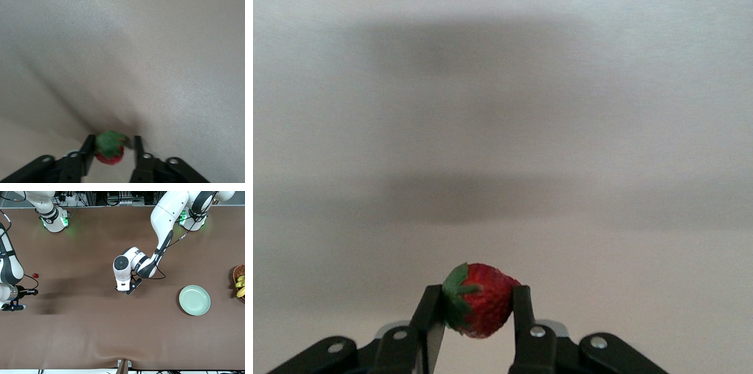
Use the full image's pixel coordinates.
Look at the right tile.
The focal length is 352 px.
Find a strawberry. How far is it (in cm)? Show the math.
Position in the image: (481, 305)
Opposite edges: (466, 335), (486, 264)
Span in the image = √((486 − 466)² + (335 − 264)²) = 74 px
Real span ≈ 3.0 cm
Depth = focal length × real span / span in the image = 352 × 3.0 / 74 = 14.3 cm
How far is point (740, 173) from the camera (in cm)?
22.9
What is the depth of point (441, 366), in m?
0.345
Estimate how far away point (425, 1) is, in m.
0.208
